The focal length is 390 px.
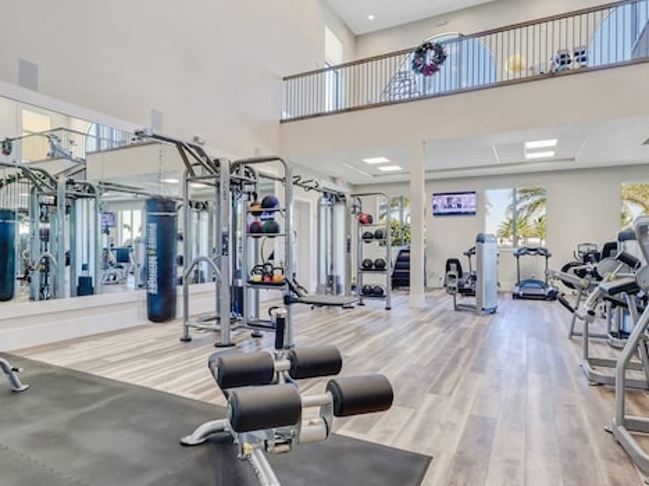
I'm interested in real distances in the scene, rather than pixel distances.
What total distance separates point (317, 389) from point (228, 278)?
175 cm

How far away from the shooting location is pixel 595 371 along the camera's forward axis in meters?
3.49

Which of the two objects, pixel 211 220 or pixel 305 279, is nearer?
pixel 211 220

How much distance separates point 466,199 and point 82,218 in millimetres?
9189

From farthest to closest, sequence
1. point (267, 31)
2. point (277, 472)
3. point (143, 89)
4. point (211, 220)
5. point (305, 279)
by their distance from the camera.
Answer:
point (305, 279) > point (267, 31) > point (211, 220) > point (143, 89) > point (277, 472)

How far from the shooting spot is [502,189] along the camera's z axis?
428 inches

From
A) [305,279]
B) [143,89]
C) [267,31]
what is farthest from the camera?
[305,279]

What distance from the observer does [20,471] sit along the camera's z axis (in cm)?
171

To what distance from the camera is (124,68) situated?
5.00 metres

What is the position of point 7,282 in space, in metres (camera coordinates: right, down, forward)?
(-3.58, 0.45, 4.12)

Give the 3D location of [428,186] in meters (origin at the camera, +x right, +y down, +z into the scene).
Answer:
(2.89, -1.57, 11.44)

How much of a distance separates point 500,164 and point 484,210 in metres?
1.54

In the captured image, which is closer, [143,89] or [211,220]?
[143,89]

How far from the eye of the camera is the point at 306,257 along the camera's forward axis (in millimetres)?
10091

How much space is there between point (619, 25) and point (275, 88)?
7.04 metres

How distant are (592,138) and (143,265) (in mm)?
7876

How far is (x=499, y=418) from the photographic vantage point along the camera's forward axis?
8.38 ft

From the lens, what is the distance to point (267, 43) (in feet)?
26.5

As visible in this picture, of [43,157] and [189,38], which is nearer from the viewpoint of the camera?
[43,157]

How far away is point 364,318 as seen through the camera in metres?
6.17

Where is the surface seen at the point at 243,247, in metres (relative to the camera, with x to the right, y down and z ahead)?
(-0.99, 0.06, 4.69)

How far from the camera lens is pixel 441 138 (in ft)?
24.3

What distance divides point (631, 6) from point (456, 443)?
28.6 feet
